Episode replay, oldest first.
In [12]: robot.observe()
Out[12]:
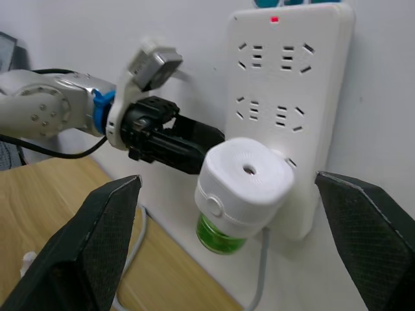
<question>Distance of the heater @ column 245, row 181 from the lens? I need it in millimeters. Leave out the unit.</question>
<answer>154</answer>
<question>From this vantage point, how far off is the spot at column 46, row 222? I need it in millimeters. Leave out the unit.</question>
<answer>442</answer>
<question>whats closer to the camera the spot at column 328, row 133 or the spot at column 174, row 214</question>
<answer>spot at column 328, row 133</answer>
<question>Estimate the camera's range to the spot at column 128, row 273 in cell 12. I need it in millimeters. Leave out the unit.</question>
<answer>371</answer>
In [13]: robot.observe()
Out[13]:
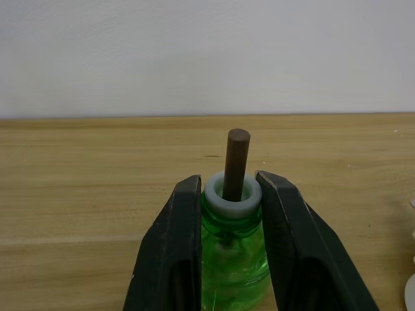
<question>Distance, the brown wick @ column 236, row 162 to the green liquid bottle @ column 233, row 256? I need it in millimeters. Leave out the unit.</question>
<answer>38</answer>
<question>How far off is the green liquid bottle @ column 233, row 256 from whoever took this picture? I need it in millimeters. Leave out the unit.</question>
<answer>94</answer>
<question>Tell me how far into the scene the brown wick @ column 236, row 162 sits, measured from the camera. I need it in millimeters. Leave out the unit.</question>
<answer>81</answer>
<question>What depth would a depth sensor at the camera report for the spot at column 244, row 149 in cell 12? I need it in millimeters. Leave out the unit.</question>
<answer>178</answer>
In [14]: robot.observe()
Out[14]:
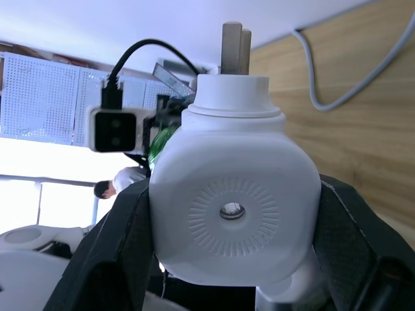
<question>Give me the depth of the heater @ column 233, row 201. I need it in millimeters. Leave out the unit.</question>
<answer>83</answer>
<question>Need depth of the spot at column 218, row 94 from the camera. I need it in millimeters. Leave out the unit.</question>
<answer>79</answer>
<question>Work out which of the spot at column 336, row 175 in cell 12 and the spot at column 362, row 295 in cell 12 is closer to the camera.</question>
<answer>spot at column 362, row 295 in cell 12</answer>
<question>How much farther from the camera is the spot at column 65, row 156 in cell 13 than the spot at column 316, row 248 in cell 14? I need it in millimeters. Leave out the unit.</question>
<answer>101</answer>
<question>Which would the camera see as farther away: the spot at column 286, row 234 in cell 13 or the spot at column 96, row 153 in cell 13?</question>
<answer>spot at column 96, row 153 in cell 13</answer>
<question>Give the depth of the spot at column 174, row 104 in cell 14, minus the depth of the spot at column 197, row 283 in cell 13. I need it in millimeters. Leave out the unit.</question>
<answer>180</answer>
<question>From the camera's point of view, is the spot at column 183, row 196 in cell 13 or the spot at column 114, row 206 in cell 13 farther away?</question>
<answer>spot at column 114, row 206 in cell 13</answer>
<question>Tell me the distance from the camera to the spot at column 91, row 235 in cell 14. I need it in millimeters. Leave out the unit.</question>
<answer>65</answer>
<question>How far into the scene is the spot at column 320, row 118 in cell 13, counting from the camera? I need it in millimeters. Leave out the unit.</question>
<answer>232</answer>
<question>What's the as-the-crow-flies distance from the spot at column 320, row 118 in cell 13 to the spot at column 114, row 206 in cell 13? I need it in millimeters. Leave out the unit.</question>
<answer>191</answer>
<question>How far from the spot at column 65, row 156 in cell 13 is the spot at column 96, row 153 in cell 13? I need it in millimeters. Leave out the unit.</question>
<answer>23</answer>
